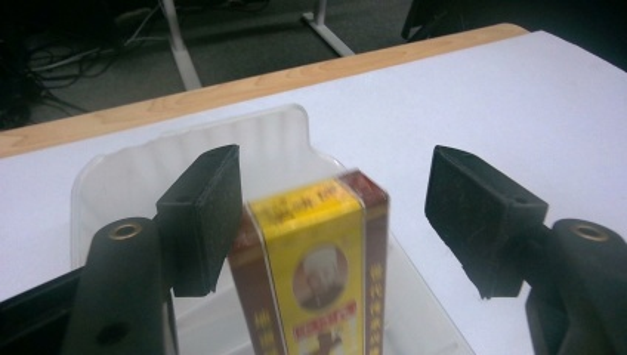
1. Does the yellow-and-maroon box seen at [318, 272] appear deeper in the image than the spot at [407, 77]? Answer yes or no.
no
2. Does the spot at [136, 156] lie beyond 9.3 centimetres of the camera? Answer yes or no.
yes
